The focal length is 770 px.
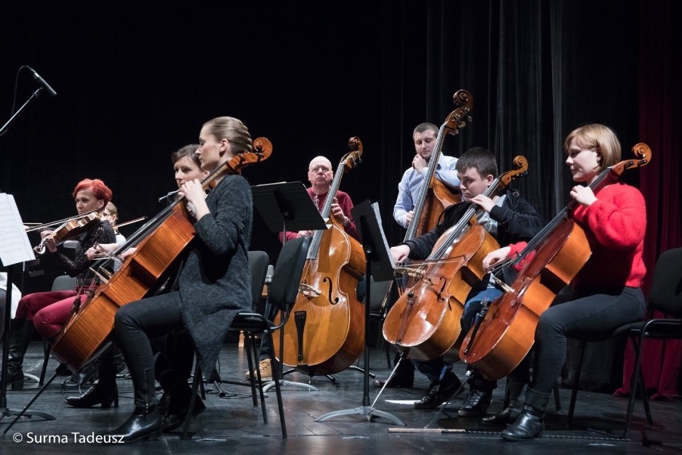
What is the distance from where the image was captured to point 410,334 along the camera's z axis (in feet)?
11.6

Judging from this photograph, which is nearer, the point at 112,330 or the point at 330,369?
the point at 112,330

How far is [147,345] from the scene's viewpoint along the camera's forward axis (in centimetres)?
293

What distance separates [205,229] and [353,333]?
1.69 meters

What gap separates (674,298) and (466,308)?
953mm

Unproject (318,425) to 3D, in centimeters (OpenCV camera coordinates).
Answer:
(-10, 87, 338)

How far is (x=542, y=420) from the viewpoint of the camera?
3.11 meters

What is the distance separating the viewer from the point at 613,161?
3299mm

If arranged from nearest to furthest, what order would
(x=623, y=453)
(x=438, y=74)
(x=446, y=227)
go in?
1. (x=623, y=453)
2. (x=446, y=227)
3. (x=438, y=74)

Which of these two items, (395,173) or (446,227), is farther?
(395,173)

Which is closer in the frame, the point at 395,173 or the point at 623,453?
the point at 623,453

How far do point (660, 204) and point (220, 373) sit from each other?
3104 mm

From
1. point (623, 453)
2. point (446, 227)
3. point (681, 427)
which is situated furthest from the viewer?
point (446, 227)

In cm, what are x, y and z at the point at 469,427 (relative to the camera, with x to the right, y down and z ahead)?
(57, 88, 339)

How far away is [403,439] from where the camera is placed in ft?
10.1

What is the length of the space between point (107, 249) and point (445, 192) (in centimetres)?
201

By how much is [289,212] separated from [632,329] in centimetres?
179

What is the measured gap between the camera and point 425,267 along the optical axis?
371 centimetres

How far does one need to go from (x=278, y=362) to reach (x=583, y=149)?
202cm

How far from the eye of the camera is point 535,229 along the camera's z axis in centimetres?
367

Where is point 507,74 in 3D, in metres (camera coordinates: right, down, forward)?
(1.23, -1.13, 5.66)

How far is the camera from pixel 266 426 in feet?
11.0

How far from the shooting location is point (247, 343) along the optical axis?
393cm
